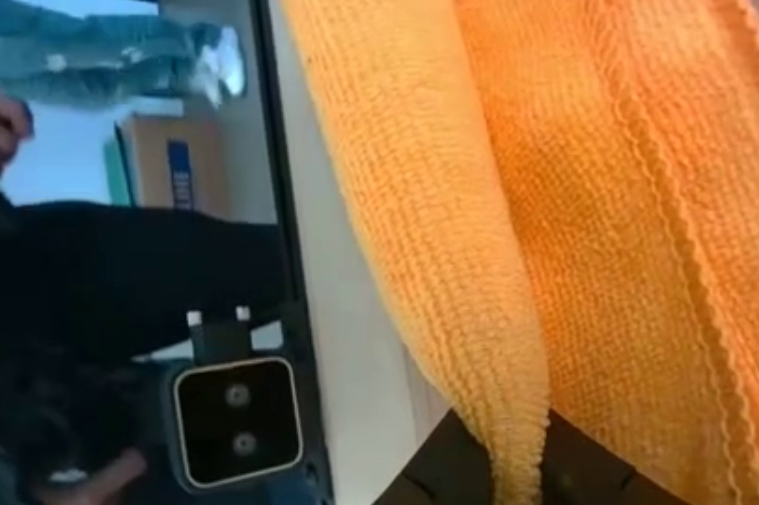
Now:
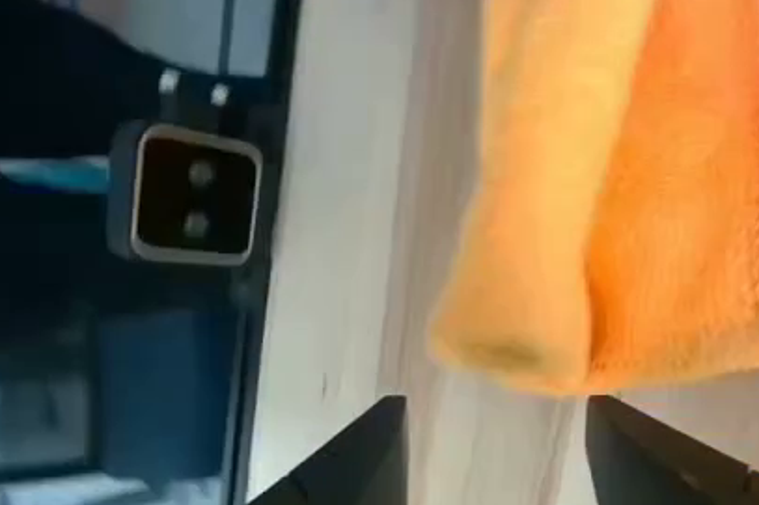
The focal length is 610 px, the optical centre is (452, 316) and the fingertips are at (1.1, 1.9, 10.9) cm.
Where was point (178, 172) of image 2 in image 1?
[214, 403]
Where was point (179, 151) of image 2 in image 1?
[214, 380]
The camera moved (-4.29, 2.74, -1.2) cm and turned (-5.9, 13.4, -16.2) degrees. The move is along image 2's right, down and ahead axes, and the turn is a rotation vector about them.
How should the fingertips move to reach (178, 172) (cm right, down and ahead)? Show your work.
Match in image 1: (214, 403)
Lens distortion: small
With the camera's turn undone = (214, 403) rotated by (5.9, -13.4, 16.2) degrees = (24, 247)
Shift in x = 24 - 178 = -154 px
Pixels from centre = 24 - 452 = -428 px
Depth = (focal length × move right - pixels from centre × move ahead) / shift = (610 × (-4.29) - (-428) × (-1.2)) / (-154) = (-2616.9 - 513.6) / (-154) = -3130.5 / (-154) = 20.3 cm
Right of the camera = (x - centre x) × depth / focal length = (178 - 452) × 20.3 / 610 = -9.1 cm
Down from the camera = (y - centre y) × depth / focal length = (172 - 316) × 20.3 / 610 = -4.8 cm
From the fingertips = (right, down, depth) - fingertips = (-9.1, -4.8, 20.3) - (1.1, 1.9, 10.9) = (-10.2, -6.7, 9.4) cm
Would closing now pinch that exact spot? no
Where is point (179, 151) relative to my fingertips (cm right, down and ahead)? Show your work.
Match in image 1: (214, 380)
Lens distortion: small
With the camera's turn undone = (214, 380) rotated by (5.9, -13.4, 16.2) degrees = (30, 222)
Shift in x = 30 - 179 = -149 px
Pixels from centre = 30 - 452 = -422 px
Depth = (focal length × move right - pixels from centre × move ahead) / shift = (610 × (-4.29) - (-422) × (-1.2)) / (-149) = (-2616.9 - 506.4) / (-149) = -3123.3 / (-149) = 21.0 cm
Right of the camera = (x - centre x) × depth / focal length = (179 - 452) × 21.0 / 610 = -9.4 cm
Down from the camera = (y - centre y) × depth / focal length = (151 - 316) × 21.0 / 610 = -5.7 cm
From the fingertips = (right, down, depth) - fingertips = (-9.4, -5.7, 21.0) - (1.1, 1.9, 10.9) = (-10.5, -7.6, 10.1) cm
Would closing now pinch that exact spot? no
